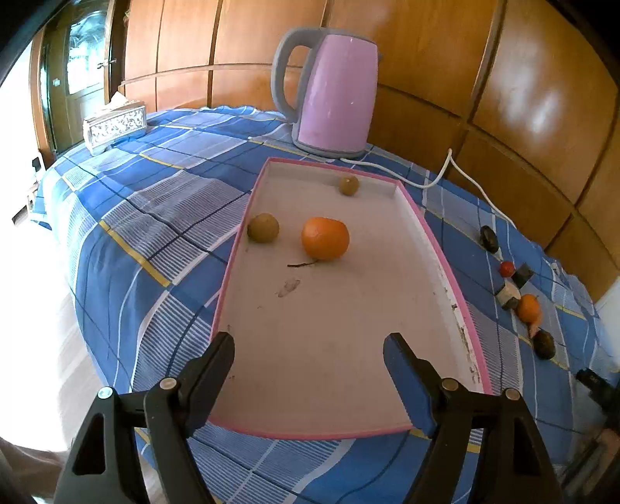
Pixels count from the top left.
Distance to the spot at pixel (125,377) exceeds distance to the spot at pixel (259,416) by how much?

3.6 centimetres.

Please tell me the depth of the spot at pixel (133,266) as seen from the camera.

17.8 centimetres.

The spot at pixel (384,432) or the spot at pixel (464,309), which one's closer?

The spot at pixel (384,432).

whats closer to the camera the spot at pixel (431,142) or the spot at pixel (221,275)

The spot at pixel (221,275).

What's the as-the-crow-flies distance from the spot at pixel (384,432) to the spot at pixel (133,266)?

23.5 centimetres.

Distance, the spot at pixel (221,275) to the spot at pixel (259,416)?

11.4 centimetres.

